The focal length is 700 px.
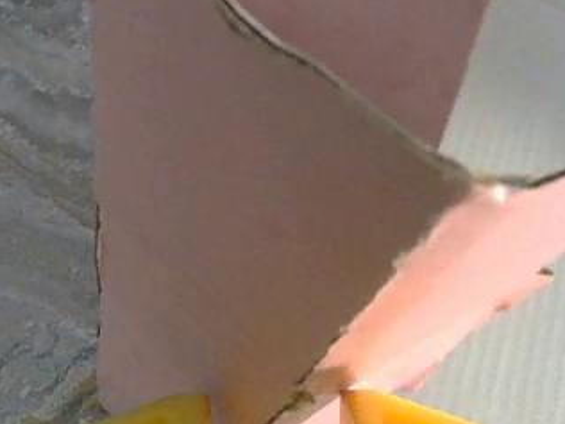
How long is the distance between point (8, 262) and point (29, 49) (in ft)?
0.22

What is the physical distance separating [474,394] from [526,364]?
1.8cm

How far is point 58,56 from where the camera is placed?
0.665 feet

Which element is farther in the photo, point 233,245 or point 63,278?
point 63,278

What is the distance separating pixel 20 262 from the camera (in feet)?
0.56

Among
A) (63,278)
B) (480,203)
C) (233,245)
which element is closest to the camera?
(480,203)

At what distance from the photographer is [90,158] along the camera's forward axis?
18.9 cm

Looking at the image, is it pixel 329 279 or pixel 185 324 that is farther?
pixel 185 324

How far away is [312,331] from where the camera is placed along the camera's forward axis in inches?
2.71

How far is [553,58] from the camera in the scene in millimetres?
245

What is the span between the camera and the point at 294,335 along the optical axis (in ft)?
0.23

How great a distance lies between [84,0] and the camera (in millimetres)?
215

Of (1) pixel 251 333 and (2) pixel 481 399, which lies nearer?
(1) pixel 251 333

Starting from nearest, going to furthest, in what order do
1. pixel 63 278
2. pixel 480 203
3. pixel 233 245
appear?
pixel 480 203 < pixel 233 245 < pixel 63 278

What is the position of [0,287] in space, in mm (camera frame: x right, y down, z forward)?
(-67, 18, 167)

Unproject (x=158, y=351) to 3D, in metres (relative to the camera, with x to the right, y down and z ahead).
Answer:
(-0.018, 0.020, 0.102)

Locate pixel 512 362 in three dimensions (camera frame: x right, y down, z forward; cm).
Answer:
(5.9, 3.8, 18.5)

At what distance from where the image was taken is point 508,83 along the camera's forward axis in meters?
0.23

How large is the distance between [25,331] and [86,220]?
3.2 cm

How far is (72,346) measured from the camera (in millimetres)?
164

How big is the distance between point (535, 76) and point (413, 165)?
21.1 cm

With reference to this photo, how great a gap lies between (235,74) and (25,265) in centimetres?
13.4

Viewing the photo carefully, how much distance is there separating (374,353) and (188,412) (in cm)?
2.3
